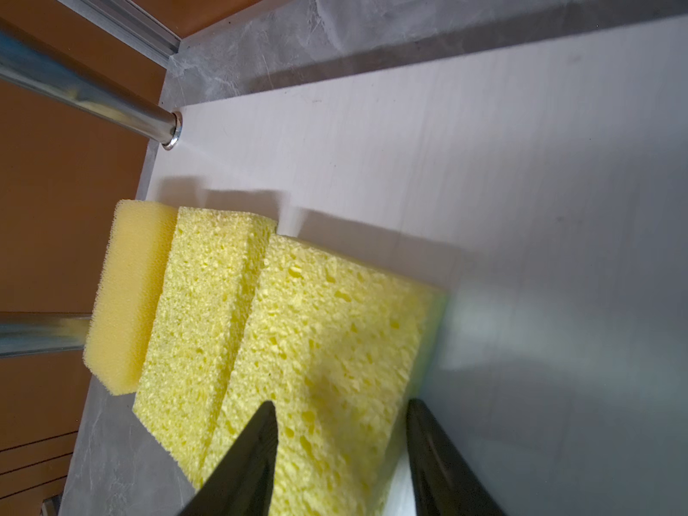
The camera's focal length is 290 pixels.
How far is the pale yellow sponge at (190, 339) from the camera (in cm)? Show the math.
Actual span ≈ 12.2 cm
Edges: (159, 442), (229, 211)
Apparent span = sqrt((229 - 159)^2 + (442 - 211)^2) = 241 px
Depth = focal length * actual span / apparent span = 290 * 12.2 / 241 = 14.7 cm
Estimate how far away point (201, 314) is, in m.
0.15
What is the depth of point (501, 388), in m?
0.08
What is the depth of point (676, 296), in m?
0.07
